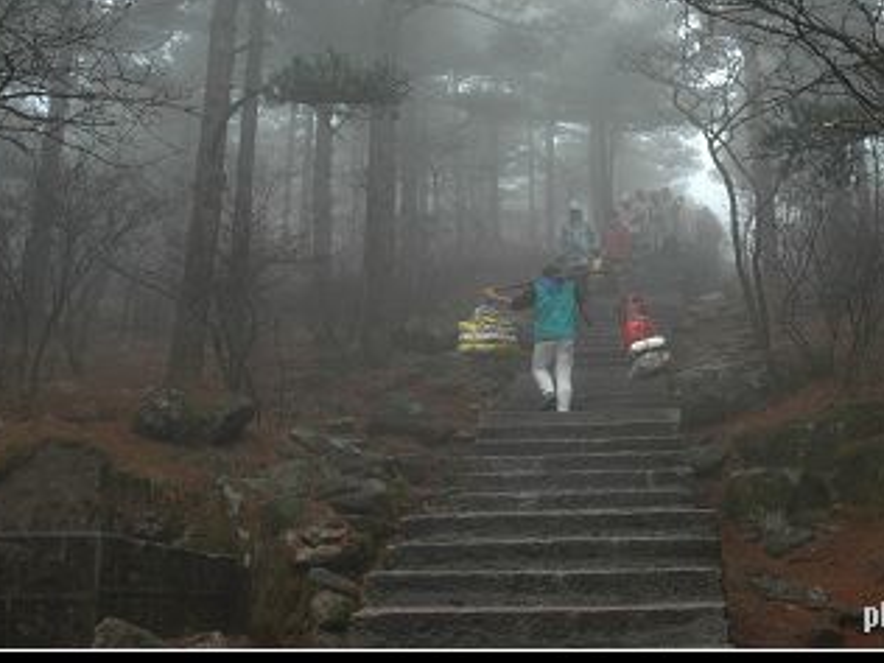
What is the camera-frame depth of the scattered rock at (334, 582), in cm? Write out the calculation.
Opposite edges: (308, 574), (360, 589)
Real size across the line of sight ~ 39.0 cm
Apparent size = sqrt((360 - 308)**2 + (589 - 574)**2) = 54 px
Focal length ~ 980 px
Depth = focal length * real size / apparent size = 980 * 39.0 / 54 = 707.8 cm
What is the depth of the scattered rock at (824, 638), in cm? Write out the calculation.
Opposite edges: (809, 638), (845, 638)
Real size across the line of sight ~ 22.8 cm
Apparent size = 845 - 809 = 36 px
Depth = focal length * real size / apparent size = 980 * 22.8 / 36 = 620.7 cm
